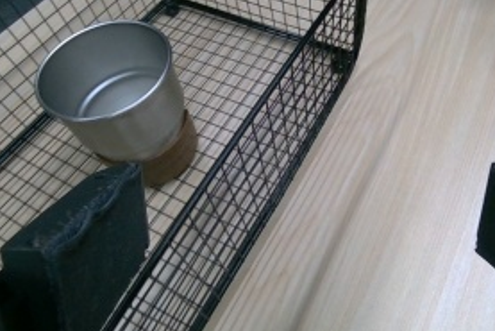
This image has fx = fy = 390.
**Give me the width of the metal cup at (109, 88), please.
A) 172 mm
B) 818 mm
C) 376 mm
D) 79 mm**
D)

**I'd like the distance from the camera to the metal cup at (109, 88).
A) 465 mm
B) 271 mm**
B)

